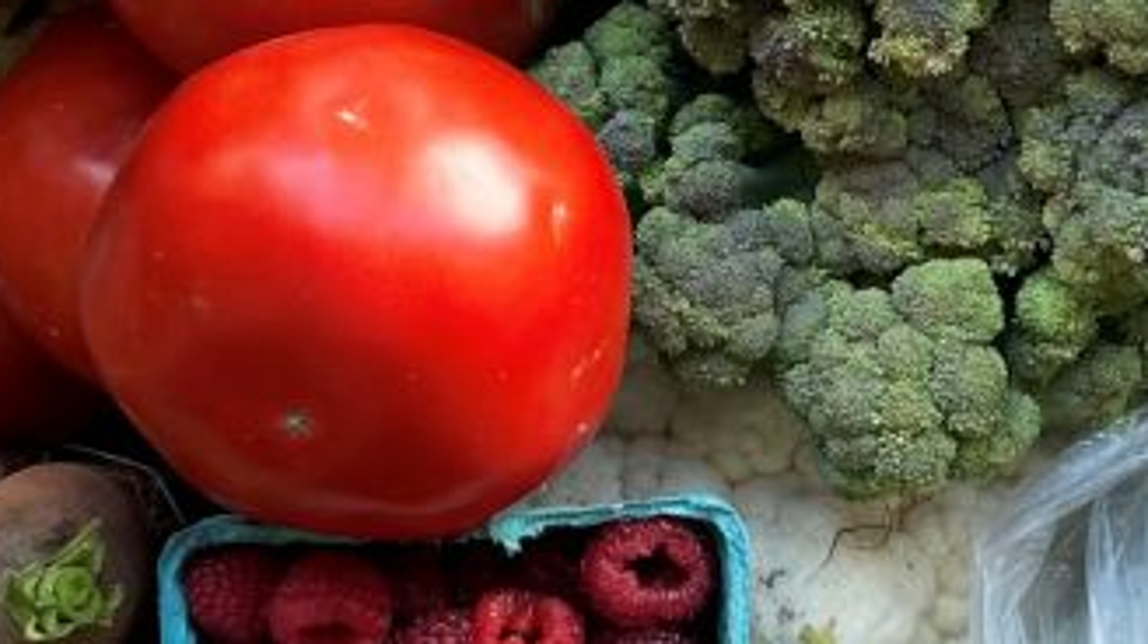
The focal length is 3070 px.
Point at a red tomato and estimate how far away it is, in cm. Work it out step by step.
Pixel: (362, 285)
Opposite edges: (89, 271), (621, 292)
Apparent size = sqrt((621 - 89)^2 + (292 - 271)^2) = 532 px
Actual size: about 9.4 cm
Distance from the camera = focal length * actual size / apparent size = 3070 * 9.4 / 532 = 54.2 cm
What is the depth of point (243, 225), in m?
0.531
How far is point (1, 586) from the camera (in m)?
0.571
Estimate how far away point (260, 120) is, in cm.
53.8
